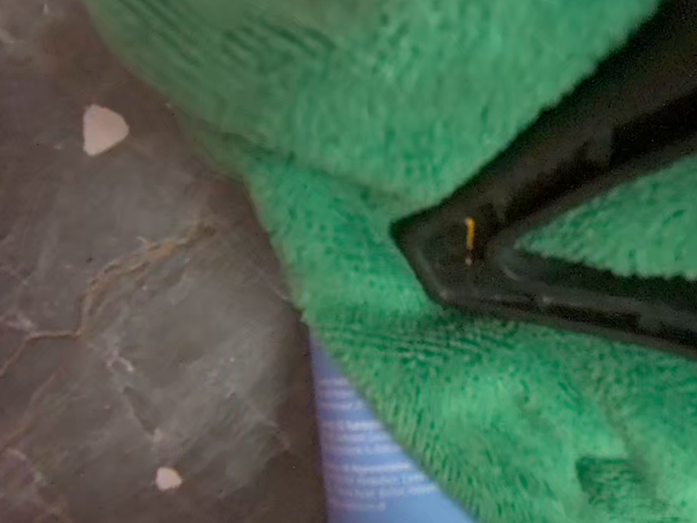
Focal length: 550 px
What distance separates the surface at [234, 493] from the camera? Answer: 0.109 meters
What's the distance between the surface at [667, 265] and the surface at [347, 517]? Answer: 0.058 meters
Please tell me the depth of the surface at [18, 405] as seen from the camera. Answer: 0.112 meters
